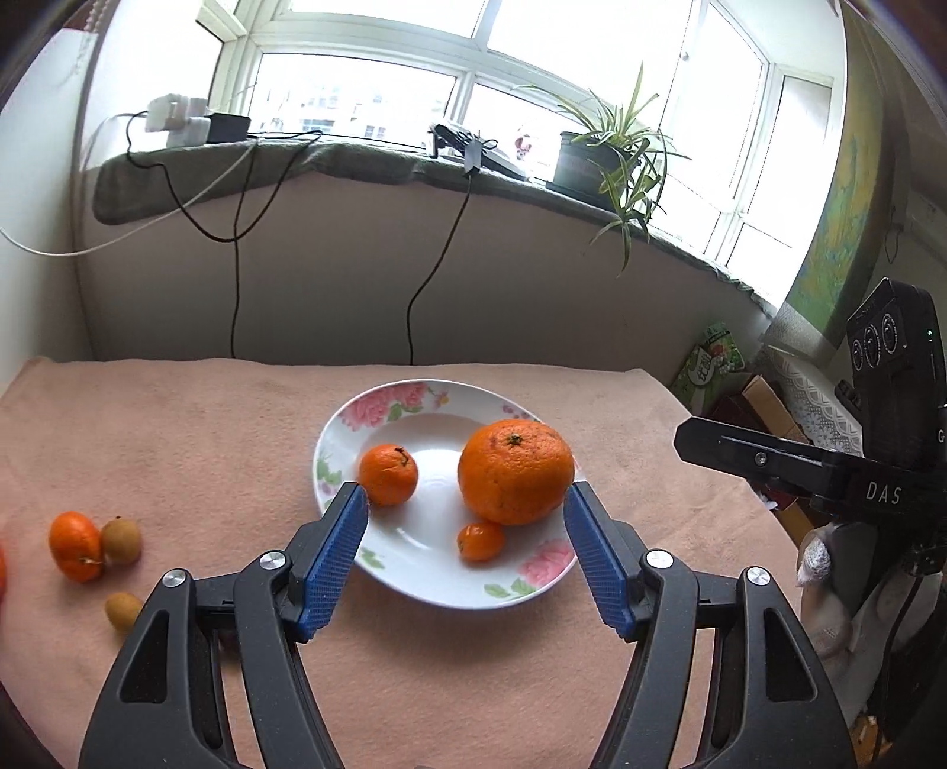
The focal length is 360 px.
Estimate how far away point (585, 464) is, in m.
0.303
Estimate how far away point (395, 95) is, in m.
0.849
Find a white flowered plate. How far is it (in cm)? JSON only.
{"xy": [409, 546], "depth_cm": 19.6}
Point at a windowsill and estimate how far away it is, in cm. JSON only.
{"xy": [350, 158], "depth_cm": 32.6}
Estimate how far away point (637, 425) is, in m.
0.376
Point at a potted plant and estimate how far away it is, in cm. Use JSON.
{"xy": [609, 167], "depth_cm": 42.4}
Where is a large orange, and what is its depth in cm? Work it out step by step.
Location: (514, 468)
Endpoints: (457, 472), (573, 472)
Size in pixels = 573 - 457 = 116 px
Actual size ≈ 6.8 cm
Distance from the camera = focal length · actual size / size in pixels = 360 · 6.8 / 116 = 21.1 cm
